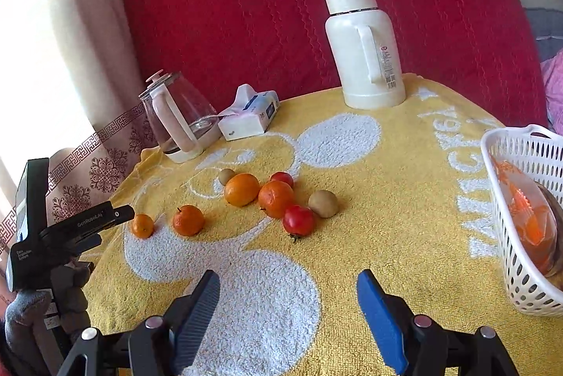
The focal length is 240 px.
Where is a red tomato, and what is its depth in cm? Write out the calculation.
Position in the image: (298, 221)
Endpoints: (293, 205), (304, 236)
Size in the image = √((304 - 293)² + (236 - 205)²) = 33 px
Physical size ≈ 3.1 cm
Distance from the camera = focal length · physical size / size in the image = 240 · 3.1 / 33 = 22.5 cm
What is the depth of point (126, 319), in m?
0.215
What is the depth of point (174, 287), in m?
0.238
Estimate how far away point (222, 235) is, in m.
0.272
